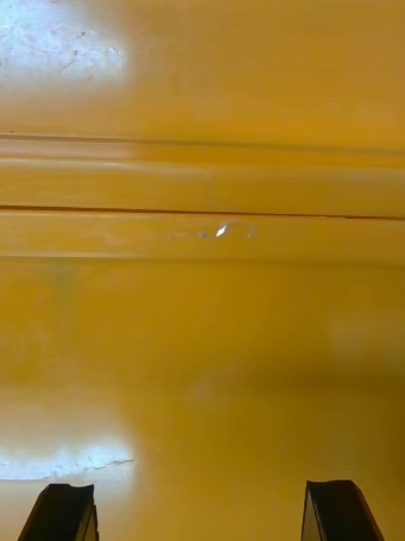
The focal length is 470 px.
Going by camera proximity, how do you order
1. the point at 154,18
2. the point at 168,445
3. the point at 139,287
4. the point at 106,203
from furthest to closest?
the point at 168,445 → the point at 139,287 → the point at 154,18 → the point at 106,203

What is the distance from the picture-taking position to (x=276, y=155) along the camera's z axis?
0.204m

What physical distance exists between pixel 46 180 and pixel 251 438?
0.168 m

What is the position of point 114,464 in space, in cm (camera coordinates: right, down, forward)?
(-4.6, 10.2, 24.4)

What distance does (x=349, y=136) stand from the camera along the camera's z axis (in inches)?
7.99

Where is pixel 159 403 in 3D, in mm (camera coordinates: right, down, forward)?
(-22, 67, 235)

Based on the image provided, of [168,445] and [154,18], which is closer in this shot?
[154,18]

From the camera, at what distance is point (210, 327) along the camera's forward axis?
0.736 ft

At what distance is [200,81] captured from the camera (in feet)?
0.642

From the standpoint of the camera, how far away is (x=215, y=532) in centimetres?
25.7

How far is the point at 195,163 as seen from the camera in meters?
0.144

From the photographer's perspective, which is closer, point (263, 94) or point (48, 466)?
point (263, 94)

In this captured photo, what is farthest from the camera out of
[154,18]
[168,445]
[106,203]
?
[168,445]

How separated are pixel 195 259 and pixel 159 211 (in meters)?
0.019

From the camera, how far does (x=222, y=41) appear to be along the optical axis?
19.2cm

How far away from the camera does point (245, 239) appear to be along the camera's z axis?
148mm

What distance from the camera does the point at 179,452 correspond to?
24.3 cm

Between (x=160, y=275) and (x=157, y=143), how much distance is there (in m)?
0.059

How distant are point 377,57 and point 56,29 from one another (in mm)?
132

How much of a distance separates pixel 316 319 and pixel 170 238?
0.106 metres

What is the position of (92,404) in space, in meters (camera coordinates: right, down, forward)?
(-0.056, 0.068, 0.234)

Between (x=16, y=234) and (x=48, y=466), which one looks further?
(x=48, y=466)

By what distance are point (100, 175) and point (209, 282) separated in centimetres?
9.1
